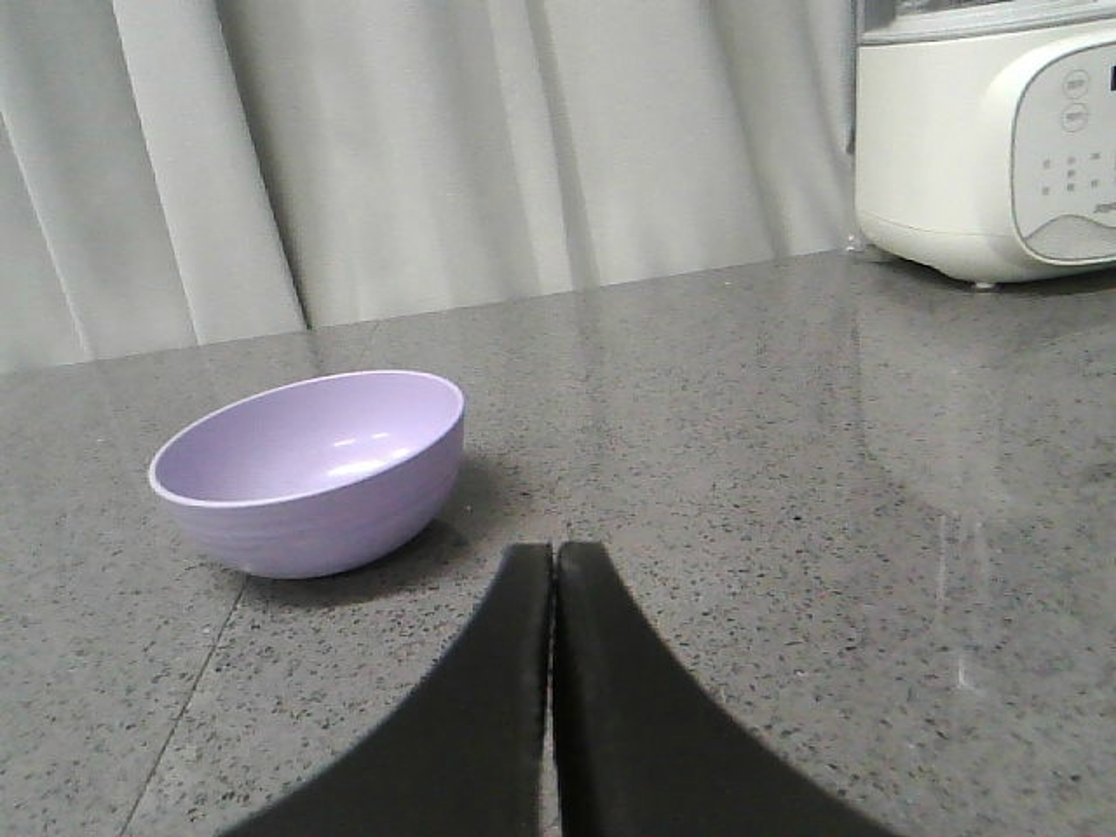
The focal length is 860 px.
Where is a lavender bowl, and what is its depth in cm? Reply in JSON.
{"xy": [281, 504], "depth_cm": 31.6}
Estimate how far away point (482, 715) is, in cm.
7.5
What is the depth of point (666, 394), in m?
0.507
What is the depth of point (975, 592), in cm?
30.3
